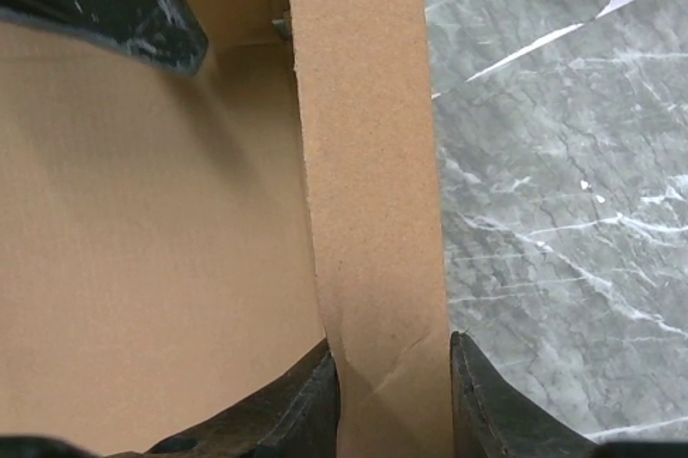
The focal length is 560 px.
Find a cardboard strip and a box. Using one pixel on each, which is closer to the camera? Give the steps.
Cardboard strip: pixel (361, 65), depth ≈ 11.9 cm
Box: pixel (151, 267), depth ≈ 23.6 cm
Comparison: 11.9 < 23.6
Answer: cardboard strip
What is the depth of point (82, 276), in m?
0.232
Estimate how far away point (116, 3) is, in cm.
13.5
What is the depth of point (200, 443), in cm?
7.5
